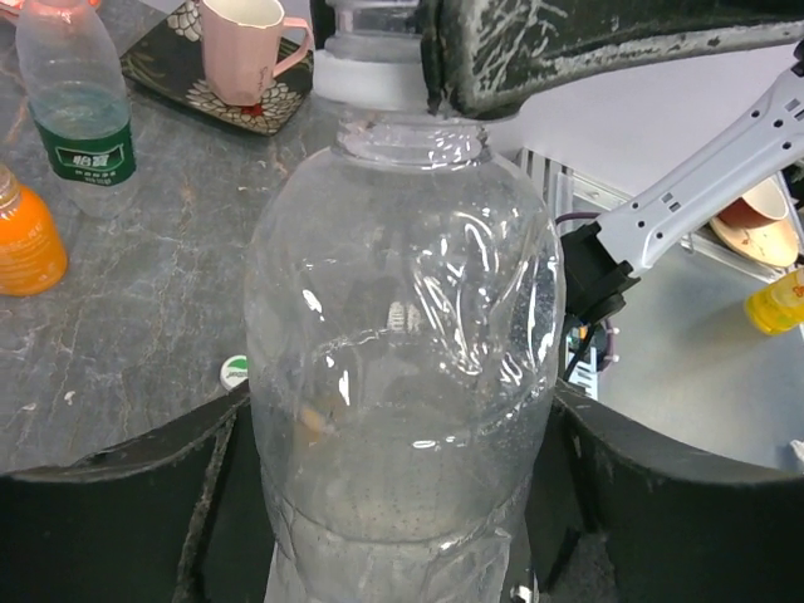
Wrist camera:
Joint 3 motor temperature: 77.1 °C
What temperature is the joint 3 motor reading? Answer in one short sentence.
The joint 3 motor is reading 77.1 °C.
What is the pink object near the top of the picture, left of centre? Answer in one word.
Mug
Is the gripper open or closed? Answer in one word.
Open
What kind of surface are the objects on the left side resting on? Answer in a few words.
A grey, marble-patterned tabletop
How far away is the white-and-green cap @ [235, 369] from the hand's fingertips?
320 millimetres
